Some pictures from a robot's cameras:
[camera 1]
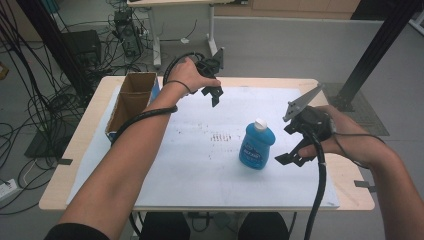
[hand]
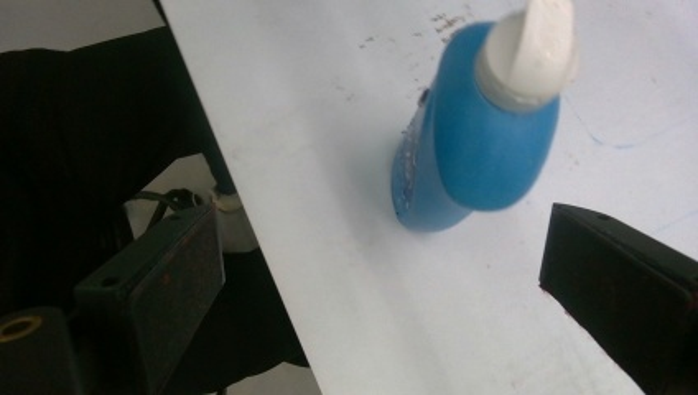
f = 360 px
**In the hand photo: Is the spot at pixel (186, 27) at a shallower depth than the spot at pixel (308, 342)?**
nope

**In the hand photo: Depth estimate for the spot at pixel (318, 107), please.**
12.8 inches

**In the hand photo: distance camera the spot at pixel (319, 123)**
12.7 inches

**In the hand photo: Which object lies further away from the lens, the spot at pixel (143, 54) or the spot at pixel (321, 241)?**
the spot at pixel (143, 54)

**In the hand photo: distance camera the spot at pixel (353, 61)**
12.9 inches

